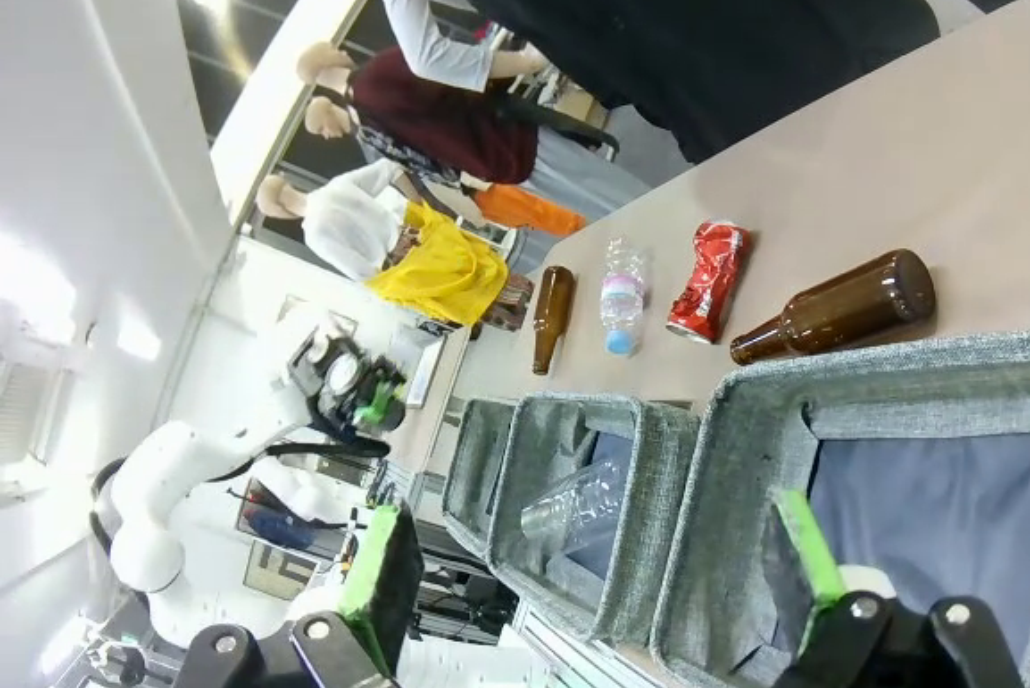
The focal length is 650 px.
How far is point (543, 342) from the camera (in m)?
1.056
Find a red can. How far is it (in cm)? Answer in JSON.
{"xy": [720, 242], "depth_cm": 64.1}
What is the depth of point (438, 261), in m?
2.574
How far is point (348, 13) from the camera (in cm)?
503.5
